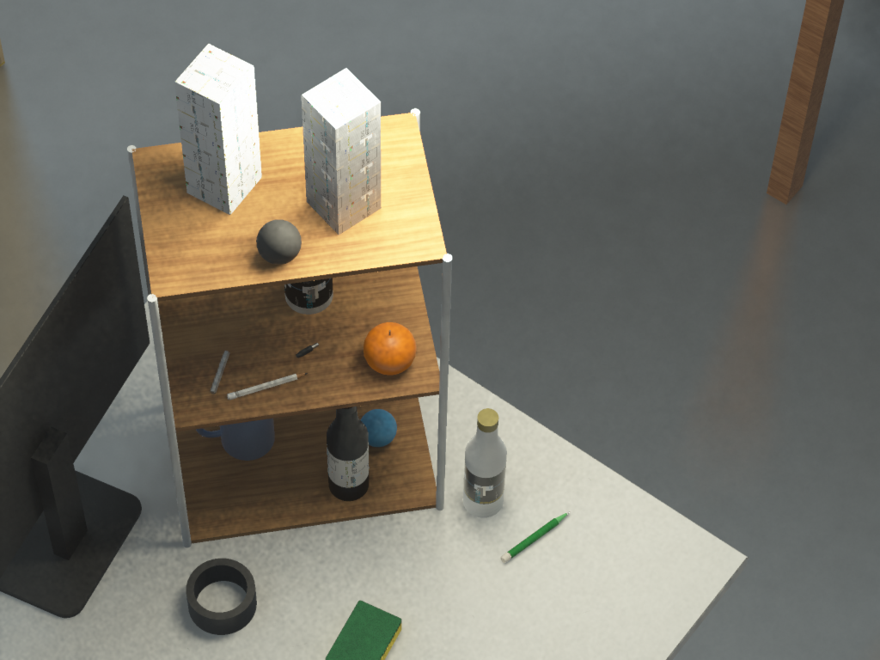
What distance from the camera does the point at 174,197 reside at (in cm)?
316.3

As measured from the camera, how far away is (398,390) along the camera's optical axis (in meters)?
3.371

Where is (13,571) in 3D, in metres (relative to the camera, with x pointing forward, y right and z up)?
(3.555, -0.616, -0.349)

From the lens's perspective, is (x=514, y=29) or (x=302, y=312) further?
(x=514, y=29)

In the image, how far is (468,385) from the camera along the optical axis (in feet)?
12.330

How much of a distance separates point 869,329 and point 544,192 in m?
0.710

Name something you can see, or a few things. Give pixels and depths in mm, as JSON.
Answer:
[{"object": "monitor", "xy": [58, 421], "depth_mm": 3401}, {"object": "box", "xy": [342, 150], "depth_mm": 2998}]

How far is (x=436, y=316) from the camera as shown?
15.812 feet

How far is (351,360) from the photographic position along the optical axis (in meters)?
3.398

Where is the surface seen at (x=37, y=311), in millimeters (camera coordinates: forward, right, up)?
(4812, -787, 36)

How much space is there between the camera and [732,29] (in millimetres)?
5246

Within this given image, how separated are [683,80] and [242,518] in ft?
6.309

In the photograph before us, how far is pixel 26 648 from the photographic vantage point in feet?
11.476

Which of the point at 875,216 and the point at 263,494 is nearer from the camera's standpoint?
the point at 263,494

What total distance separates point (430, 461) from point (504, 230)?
4.383 feet

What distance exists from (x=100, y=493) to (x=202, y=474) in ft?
0.496

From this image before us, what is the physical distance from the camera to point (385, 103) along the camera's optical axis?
5.118 meters

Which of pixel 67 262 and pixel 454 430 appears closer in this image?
pixel 454 430
